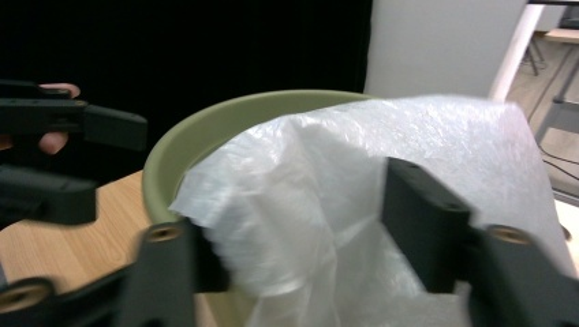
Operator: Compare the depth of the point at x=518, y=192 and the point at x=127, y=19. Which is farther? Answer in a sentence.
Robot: The point at x=127, y=19 is the more distant one.
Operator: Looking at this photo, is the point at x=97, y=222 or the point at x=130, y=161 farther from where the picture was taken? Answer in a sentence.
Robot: The point at x=130, y=161 is the farther one.
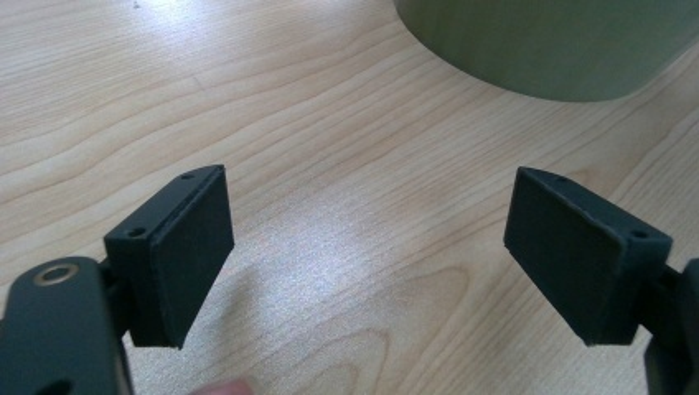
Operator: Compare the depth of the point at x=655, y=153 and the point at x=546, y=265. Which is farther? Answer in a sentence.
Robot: The point at x=655, y=153 is the more distant one.
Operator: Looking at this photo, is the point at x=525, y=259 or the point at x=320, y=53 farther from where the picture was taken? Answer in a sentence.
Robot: The point at x=320, y=53 is the farther one.
